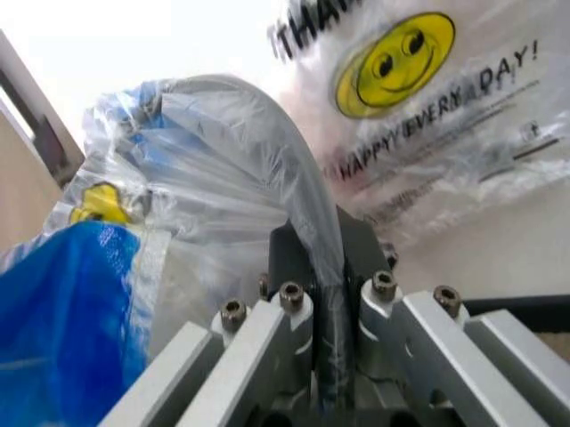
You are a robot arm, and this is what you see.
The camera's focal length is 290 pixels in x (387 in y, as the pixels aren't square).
The bag at (223, 178): less than 33cm from camera?
[A] No
[B] Yes

B

please estimate depth for the spot at (186, 174)
[A] 15.5cm
[B] 45.0cm
[C] 26.4cm
[D] 76.6cm

A

Determine whether the spot at (362, 255) is positioned at a distance of less than 5cm from the camera.
[A] Yes
[B] No

B

